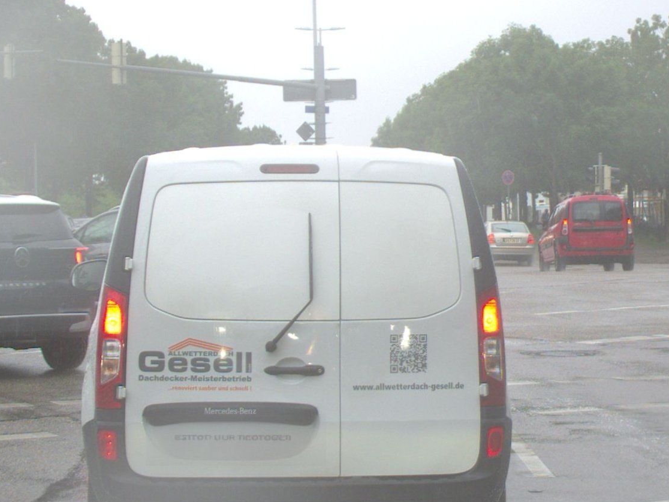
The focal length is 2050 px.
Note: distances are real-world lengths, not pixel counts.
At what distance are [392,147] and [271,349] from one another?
0.90m

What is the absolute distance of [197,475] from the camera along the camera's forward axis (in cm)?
780

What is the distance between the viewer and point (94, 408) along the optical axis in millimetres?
7846

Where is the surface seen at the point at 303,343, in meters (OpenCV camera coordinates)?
(-0.12, 0.35, 7.79)

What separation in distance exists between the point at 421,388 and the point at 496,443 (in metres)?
0.37

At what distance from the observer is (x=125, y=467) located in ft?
25.6

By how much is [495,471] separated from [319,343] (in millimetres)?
839

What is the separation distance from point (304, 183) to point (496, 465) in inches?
51.3

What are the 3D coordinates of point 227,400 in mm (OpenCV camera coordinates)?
(-400, 557, 7674)

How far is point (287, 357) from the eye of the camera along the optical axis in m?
7.78

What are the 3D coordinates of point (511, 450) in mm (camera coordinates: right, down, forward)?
(681, 763, 7906)

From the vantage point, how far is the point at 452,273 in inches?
311

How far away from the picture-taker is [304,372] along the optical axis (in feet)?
25.7

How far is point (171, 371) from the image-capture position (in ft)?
25.6

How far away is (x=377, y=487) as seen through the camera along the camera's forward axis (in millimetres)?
7818

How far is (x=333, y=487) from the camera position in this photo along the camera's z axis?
307 inches

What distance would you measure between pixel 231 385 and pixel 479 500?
3.43 ft

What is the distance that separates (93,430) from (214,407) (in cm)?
47
